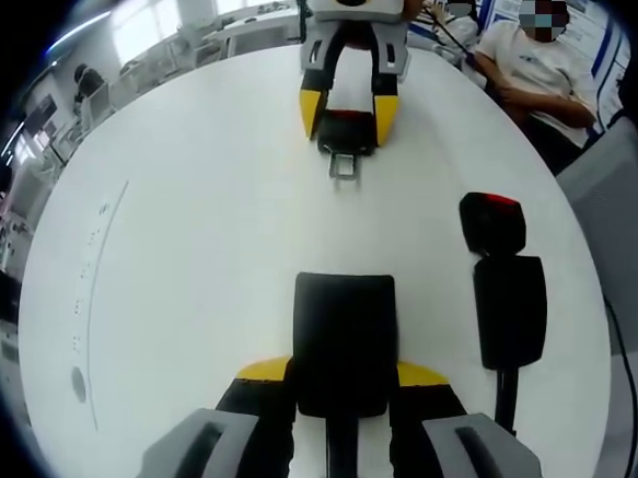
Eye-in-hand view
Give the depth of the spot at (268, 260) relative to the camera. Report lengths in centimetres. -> ~15.0 centimetres
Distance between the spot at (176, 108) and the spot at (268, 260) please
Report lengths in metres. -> ~0.366 metres
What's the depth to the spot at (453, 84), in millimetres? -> ~299 millimetres
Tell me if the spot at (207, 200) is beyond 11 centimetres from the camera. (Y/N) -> Y
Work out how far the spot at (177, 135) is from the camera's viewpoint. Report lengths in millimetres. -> ~250 millimetres
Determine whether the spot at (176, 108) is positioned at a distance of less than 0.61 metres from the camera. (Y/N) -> Y
